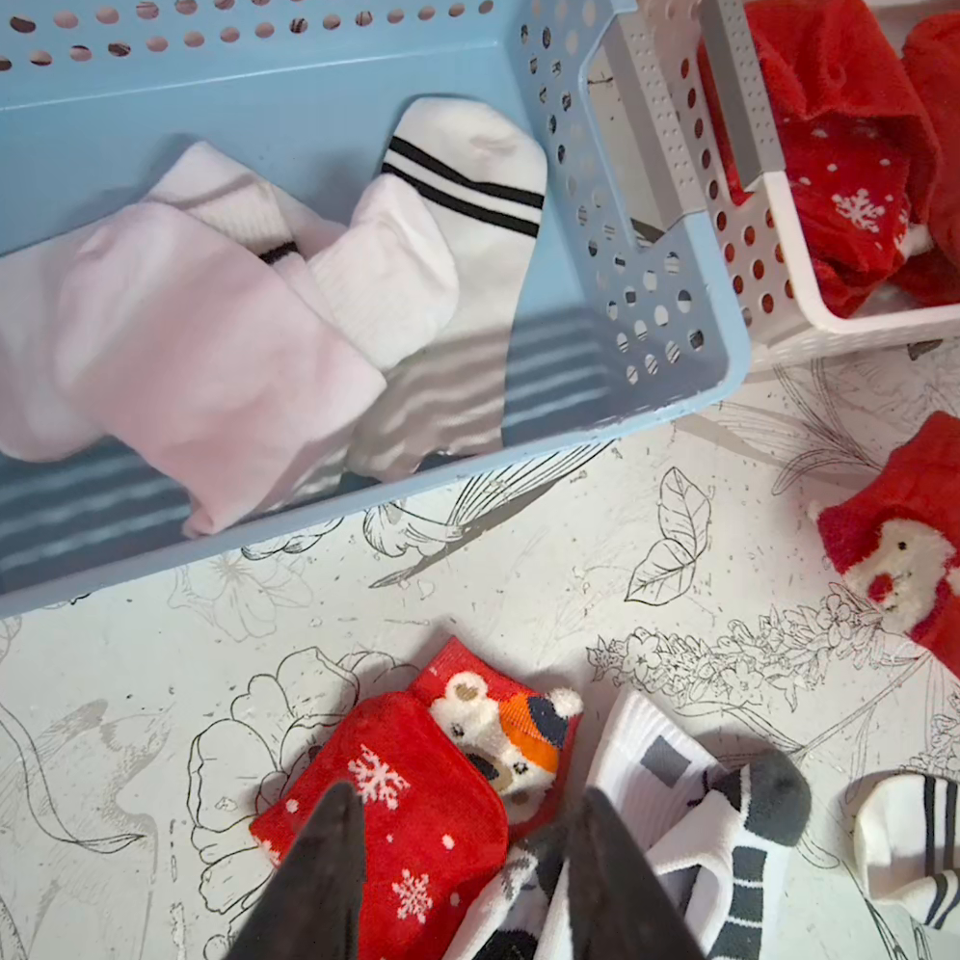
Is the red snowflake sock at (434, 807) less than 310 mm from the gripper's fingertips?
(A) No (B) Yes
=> (B) Yes
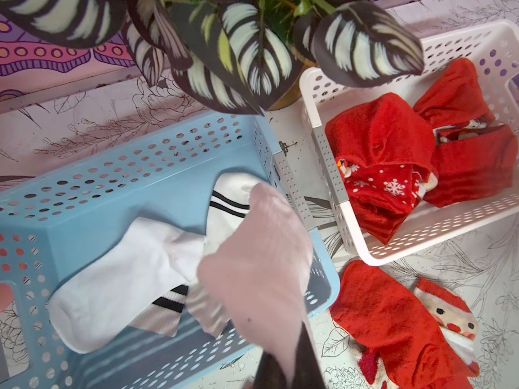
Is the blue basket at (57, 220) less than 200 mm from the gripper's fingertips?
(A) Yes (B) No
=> (B) No
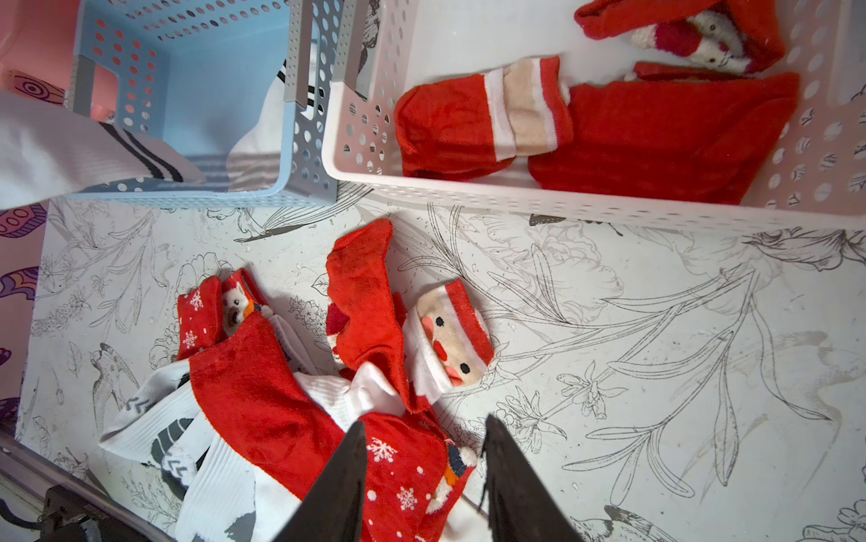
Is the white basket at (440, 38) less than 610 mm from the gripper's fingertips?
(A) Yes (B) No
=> (A) Yes
